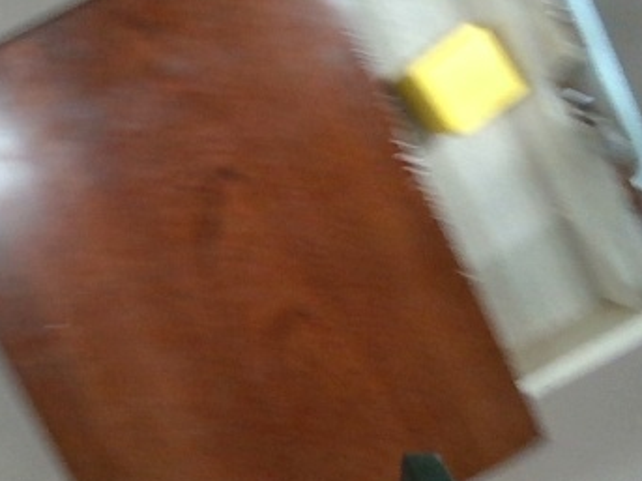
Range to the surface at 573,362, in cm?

From the lens, the surface at 573,362 is about 50.8 cm away.

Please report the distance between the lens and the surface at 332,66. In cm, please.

In camera coordinates, the surface at 332,66 has a depth of 39.2 cm.

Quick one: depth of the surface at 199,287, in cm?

Seen from the camera, the surface at 199,287 lies at a depth of 39.7 cm.

